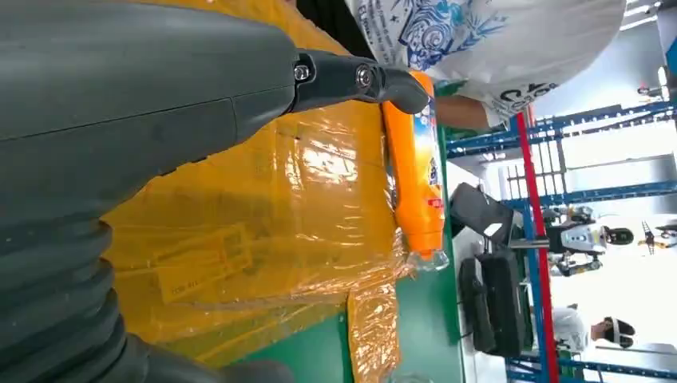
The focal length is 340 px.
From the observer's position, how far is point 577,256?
13.025 feet

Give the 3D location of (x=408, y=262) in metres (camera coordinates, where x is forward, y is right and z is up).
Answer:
(0.574, 0.105, -0.117)

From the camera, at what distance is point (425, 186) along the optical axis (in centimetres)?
49.3

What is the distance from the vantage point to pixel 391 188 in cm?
55.2

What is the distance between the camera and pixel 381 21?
0.607 meters

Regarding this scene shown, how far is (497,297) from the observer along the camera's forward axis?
0.882m

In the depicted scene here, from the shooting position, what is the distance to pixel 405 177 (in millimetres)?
501

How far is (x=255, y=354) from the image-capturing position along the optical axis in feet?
0.911

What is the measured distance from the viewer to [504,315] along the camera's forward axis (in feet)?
2.856

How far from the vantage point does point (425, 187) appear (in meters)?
0.493
